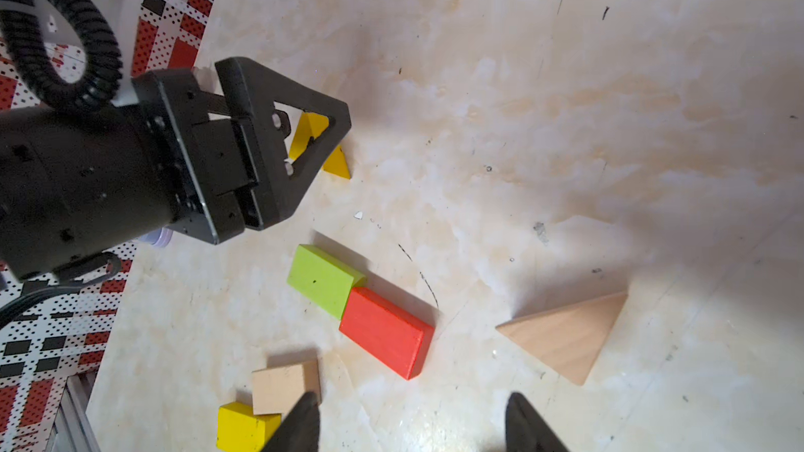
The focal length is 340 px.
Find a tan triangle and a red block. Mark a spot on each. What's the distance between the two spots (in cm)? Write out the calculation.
Tan triangle: at (564, 335), depth ≈ 14.6 cm
Red block: at (380, 326), depth ≈ 21.4 cm
Gap across the image ≈ 8.4 cm
Depth gap = 21.4 - 14.6 = 6.8 cm
Total distance = √(gap across the image² + depth gap²) = √(8.4² + 6.8²) = 10.8 cm
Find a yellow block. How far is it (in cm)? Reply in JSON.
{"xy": [244, 433], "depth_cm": 26.5}
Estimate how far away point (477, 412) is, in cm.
19.1
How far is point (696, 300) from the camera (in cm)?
14.8
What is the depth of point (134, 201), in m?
0.140
